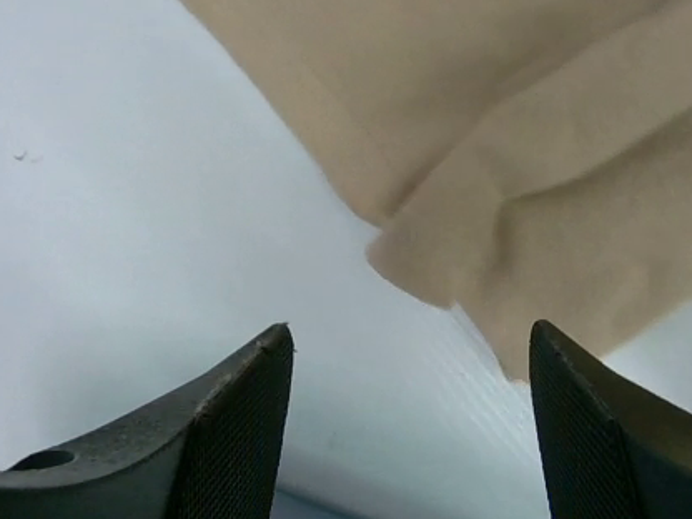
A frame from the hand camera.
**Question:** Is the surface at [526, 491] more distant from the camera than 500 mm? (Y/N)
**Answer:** N

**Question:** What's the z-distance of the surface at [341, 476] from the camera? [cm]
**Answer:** approx. 28.6 cm

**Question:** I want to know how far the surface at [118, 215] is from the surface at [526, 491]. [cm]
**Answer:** approx. 21.0 cm

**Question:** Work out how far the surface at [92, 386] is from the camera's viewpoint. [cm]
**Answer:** approx. 34.9 cm

